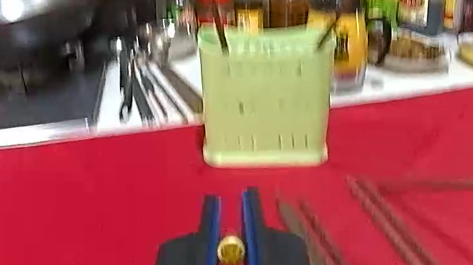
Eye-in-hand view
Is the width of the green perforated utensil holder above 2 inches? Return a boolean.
true

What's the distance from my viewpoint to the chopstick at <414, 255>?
11.7 inches

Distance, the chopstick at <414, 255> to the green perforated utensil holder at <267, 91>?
8.5 inches

